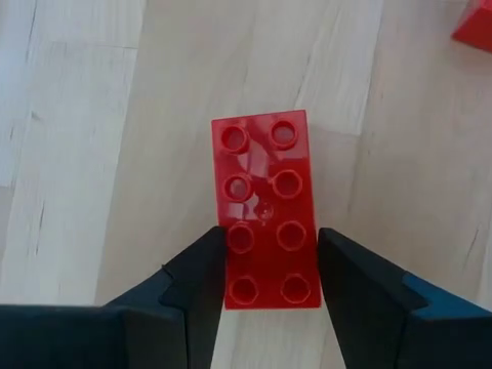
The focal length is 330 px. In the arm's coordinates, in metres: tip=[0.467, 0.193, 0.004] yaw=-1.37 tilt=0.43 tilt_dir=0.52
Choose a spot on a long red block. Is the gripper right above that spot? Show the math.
Long red block: pixel (264, 205)
Going straight down, the gripper lands at: (270, 245)
Error right in the picture ≈ 0.000 m
Error up in the picture ≈ 0.013 m
Picture right, in the arm's axes = (cos(yaw), sin(yaw)) = (cos(-1.37), sin(-1.37)) = (0.199, -0.980)
Picture up, in the arm's axes = (-sin(yaw), cos(yaw)) = (0.980, 0.199)
Move = error right × picture right + error up × picture up = 0.000 × (0.199, -0.980) + 0.013 × (0.980, 0.199) = (0.013, 0.003) m
Goal = tip + move = (0.467, 0.193) + (0.013, 0.003) = (0.480, 0.196) m
Length of the move = √(0.013² + 0.003²) = 0.013 m
Lined up (within 0.02 m)? 0.013 < 0.02, so yes
